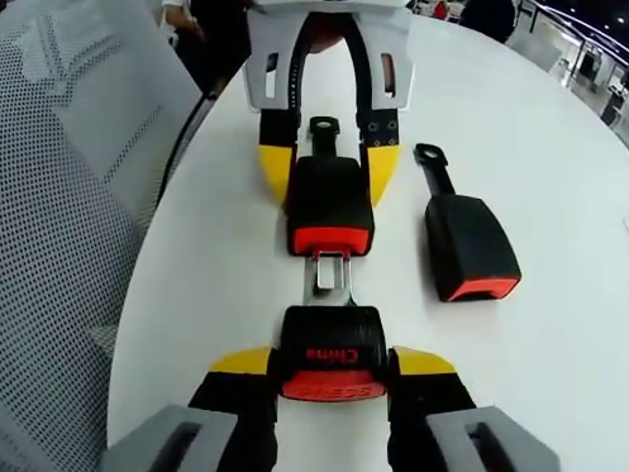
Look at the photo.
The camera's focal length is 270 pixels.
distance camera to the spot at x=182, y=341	5.2 in
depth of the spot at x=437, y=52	18.4 in
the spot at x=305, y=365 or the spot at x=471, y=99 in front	The spot at x=305, y=365
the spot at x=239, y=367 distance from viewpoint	3.5 in
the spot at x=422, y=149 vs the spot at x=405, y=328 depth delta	3.2 in
